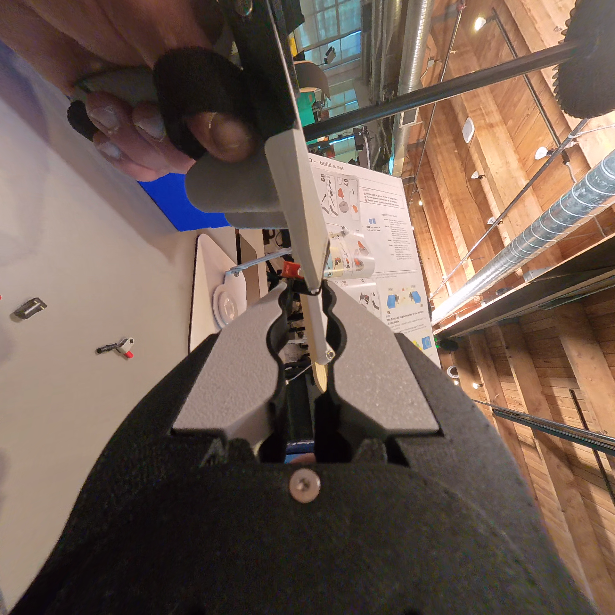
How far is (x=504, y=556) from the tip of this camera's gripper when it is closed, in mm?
128

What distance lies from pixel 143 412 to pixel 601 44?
142.4cm

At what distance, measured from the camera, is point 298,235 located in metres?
0.113

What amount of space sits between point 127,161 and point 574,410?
4.921 metres

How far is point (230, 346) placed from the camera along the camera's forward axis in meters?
0.087

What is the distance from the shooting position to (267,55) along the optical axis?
90mm

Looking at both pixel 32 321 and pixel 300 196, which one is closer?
pixel 300 196

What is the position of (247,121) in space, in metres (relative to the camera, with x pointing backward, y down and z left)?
(-0.104, -0.075, 0.024)

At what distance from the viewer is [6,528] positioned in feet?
0.499

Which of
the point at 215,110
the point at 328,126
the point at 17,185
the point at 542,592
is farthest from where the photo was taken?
the point at 328,126

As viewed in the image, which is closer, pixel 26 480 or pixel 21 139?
pixel 26 480

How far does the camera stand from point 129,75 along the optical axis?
0.389 ft

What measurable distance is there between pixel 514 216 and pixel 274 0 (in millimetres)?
4204

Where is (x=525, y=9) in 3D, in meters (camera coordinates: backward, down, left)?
(-2.503, -2.894, -2.114)

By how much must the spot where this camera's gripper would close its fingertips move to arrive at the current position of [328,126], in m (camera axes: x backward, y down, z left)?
(-0.780, -0.641, -0.075)

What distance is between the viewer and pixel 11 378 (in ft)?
0.547

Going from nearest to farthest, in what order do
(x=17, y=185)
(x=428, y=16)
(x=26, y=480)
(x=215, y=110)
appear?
(x=215, y=110) < (x=26, y=480) < (x=17, y=185) < (x=428, y=16)

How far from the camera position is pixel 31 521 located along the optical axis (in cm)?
16.3

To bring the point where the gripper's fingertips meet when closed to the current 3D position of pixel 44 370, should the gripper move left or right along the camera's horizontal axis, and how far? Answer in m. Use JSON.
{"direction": "left", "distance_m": 0.189}

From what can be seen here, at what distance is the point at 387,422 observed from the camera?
0.212ft

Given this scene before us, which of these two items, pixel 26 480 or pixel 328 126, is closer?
pixel 26 480

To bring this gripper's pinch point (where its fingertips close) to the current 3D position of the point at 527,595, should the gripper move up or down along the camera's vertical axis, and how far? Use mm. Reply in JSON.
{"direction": "down", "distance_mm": 57}

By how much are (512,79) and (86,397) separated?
511.1cm

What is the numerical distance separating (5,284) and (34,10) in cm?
15.6

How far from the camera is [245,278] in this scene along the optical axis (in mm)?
573

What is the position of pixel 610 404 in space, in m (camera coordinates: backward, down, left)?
(-2.628, 0.984, -3.092)

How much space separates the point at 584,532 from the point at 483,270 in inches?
145.38
